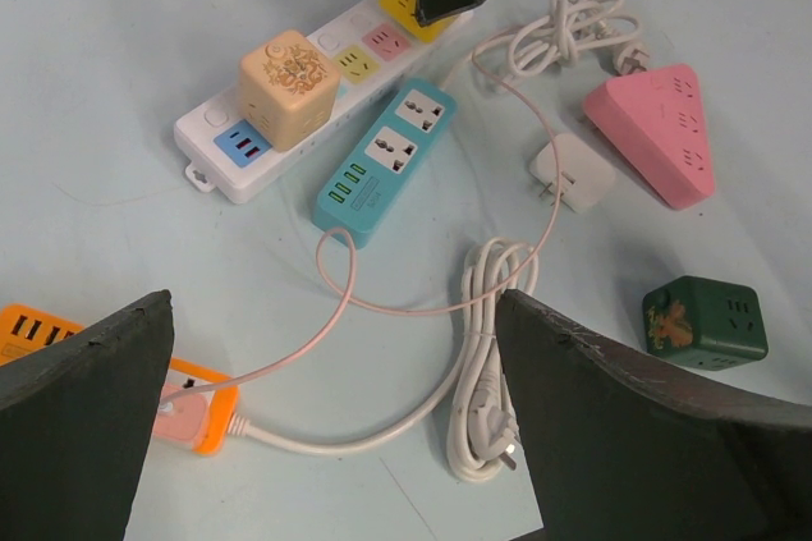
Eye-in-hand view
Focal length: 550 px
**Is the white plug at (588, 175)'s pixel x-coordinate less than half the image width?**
no

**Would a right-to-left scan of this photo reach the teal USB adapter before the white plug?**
no

